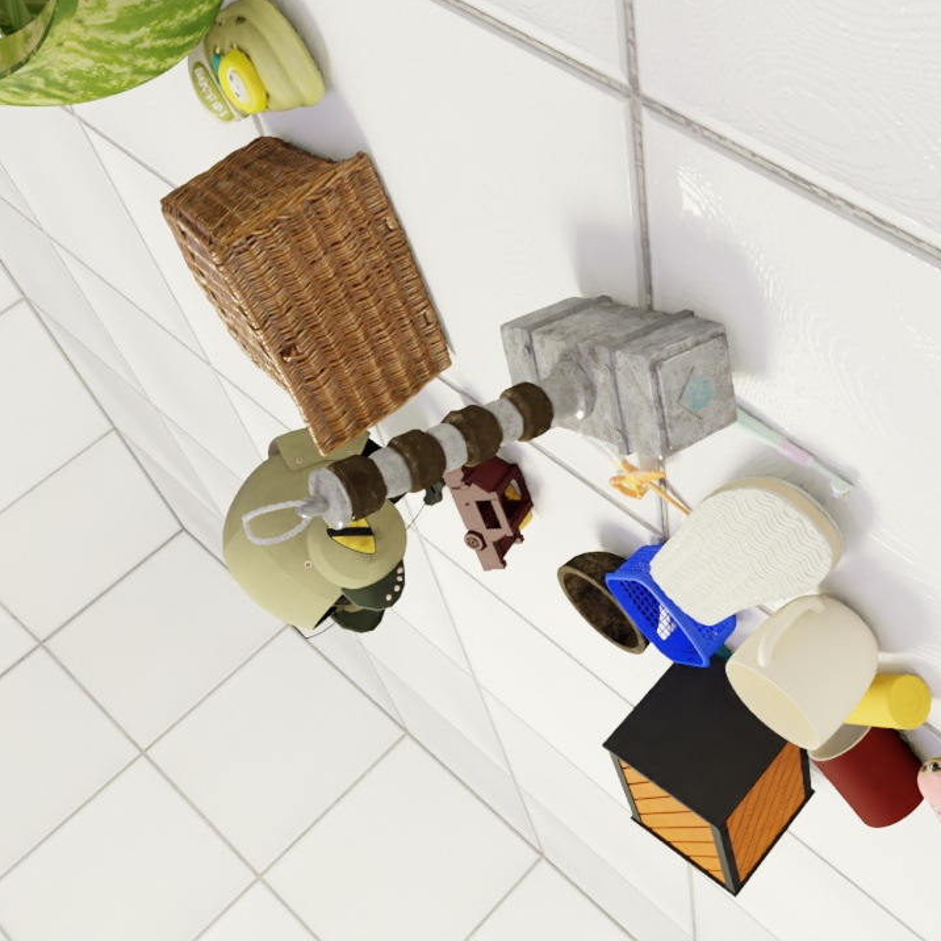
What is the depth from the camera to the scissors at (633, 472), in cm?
104.9
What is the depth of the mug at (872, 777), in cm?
106.7
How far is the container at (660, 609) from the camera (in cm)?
113.5
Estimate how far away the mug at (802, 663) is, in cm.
94.9
